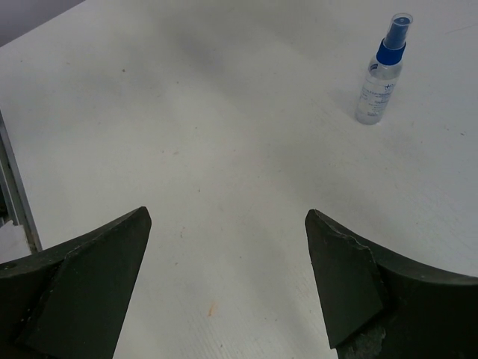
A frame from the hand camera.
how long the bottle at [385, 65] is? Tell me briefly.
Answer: Roughly 12.5 cm.
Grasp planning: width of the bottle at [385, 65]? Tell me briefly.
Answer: Just about 3.0 cm.
